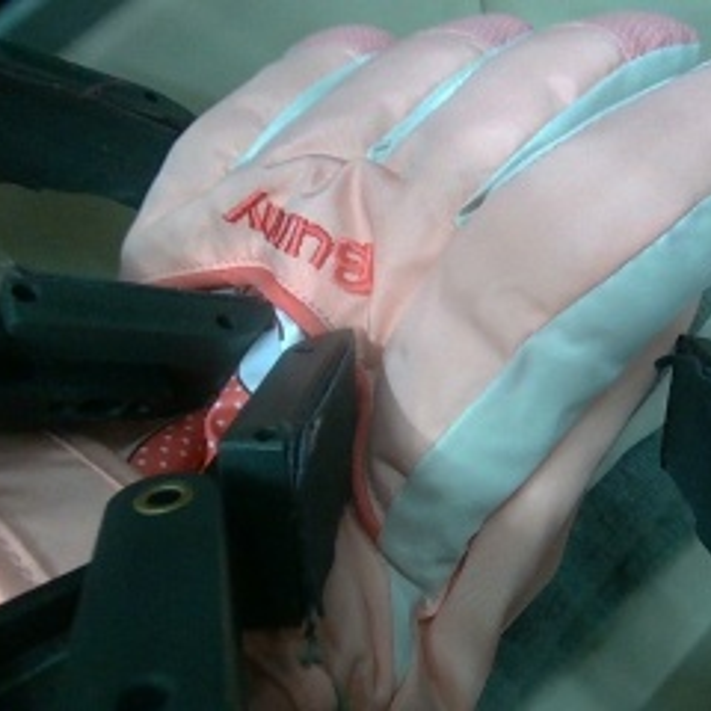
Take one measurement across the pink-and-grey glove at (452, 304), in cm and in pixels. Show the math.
Real size: about 8.2 cm
Edge pixels: (199, 124), (621, 425)
Size in the image = sqrt((621 - 199)^2 + (425 - 124)^2) = 518 px
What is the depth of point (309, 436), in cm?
6.8
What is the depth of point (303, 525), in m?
0.07
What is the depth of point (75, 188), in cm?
12.5
